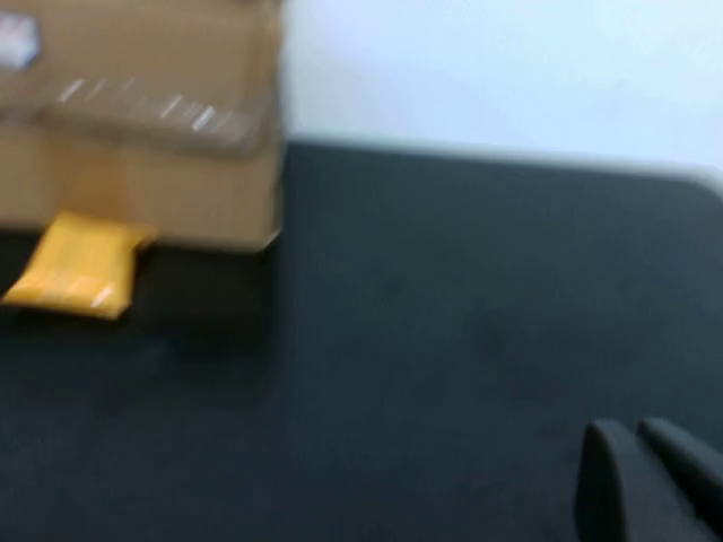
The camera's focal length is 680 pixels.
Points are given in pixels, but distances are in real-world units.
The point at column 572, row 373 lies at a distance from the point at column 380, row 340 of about 130 millimeters.
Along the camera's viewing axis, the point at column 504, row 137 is 657 millimeters out.
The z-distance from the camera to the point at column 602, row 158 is 680 millimeters.
